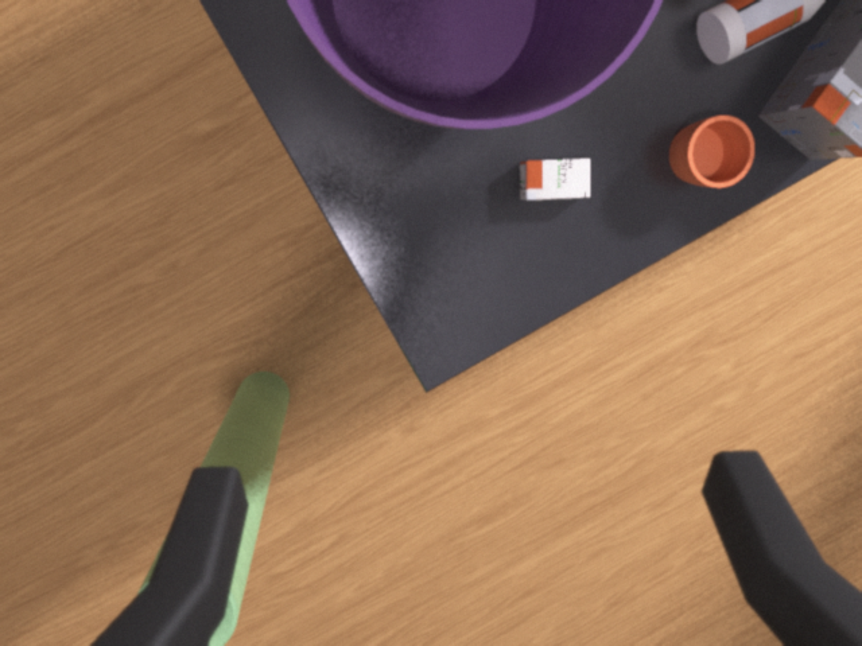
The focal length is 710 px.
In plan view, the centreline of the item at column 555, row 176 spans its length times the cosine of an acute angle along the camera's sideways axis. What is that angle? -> 2 degrees
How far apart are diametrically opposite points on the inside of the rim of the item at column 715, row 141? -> 2.0 in
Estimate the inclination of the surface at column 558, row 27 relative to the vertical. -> 13 degrees
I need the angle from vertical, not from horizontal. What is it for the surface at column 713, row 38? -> 0 degrees
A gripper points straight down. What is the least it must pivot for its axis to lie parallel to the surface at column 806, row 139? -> 0 degrees
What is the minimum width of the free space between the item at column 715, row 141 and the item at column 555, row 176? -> 3.0 in
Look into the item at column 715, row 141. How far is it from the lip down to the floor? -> 1.5 in
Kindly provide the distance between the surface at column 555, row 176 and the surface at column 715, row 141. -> 5.9 in
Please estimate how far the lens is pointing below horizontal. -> 77 degrees
